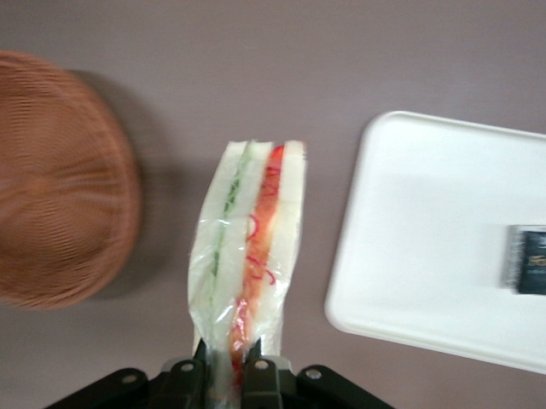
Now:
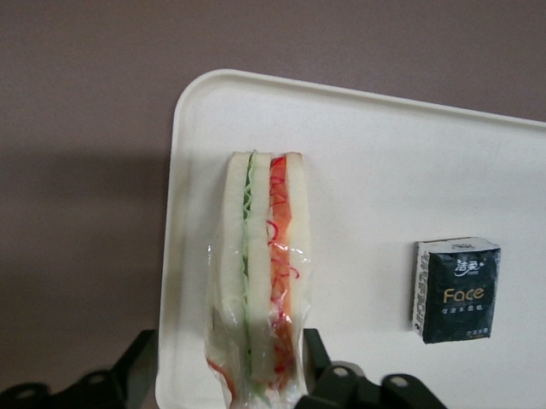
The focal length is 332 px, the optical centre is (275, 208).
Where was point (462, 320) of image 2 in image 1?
[544, 280]
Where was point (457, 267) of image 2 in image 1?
[540, 242]
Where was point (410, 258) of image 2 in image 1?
[506, 236]
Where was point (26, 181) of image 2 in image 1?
hidden
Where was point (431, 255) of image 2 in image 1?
[523, 232]
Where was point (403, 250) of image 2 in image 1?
[502, 229]
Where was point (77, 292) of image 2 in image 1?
hidden
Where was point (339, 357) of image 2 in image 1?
[448, 299]
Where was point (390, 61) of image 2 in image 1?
[503, 105]
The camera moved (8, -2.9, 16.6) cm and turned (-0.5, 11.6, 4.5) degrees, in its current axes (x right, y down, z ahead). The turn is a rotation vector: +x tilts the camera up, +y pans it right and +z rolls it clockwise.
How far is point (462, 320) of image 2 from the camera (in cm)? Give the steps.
Match in image 1: (544, 280)
Lens distortion: small
With the camera's turn undone = (544, 280) rotated by (0.5, -11.6, -4.5) degrees = (451, 252)
Shift in y = 252 − 320 = -68 px
Pixels from centre = 252 − 208 = 44 px
Depth = (focal length × move down − pixels from centre × move ahead) ÷ shift = (332 × (-2.9) − 44 × 16.6) ÷ (-68) = (-962.8 − 730.4) ÷ (-68) = -1693.2 ÷ (-68) = 24.9 cm
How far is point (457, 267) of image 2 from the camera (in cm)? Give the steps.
Match in image 1: (540, 242)
Lens distortion: small
With the camera's turn undone = (540, 242) rotated by (0.5, -11.6, -4.5) degrees = (446, 219)
Shift in y = 219 − 267 = -48 px
Pixels from centre = 219 − 208 = 11 px
Depth = (focal length × move down − pixels from centre × move ahead) ÷ shift = (332 × (-2.9) − 11 × 16.6) ÷ (-48) = (-962.8 − 182.6) ÷ (-48) = -1145.4 ÷ (-48) = 23.9 cm
